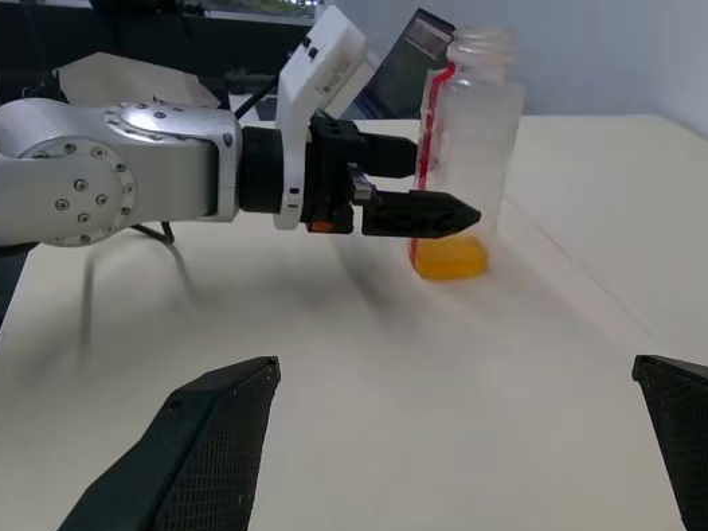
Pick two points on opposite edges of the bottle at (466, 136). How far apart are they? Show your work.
Actual size ~ 16.2 cm
Opposite edges: (440, 279), (486, 30)
Size in pixels = sqrt((486 - 440)**2 + (279 - 30)**2) = 253 px
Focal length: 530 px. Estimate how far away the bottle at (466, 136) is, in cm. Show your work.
Depth = focal length * actual size / size in pixels = 530 * 16.2 / 253 = 33.9 cm
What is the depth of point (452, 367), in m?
0.310
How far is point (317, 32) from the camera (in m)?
0.279
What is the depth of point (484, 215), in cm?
38.0
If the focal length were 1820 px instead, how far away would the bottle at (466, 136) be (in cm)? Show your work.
Depth = focal length * actual size / size in pixels = 1820 * 16.2 / 253 = 116.5 cm
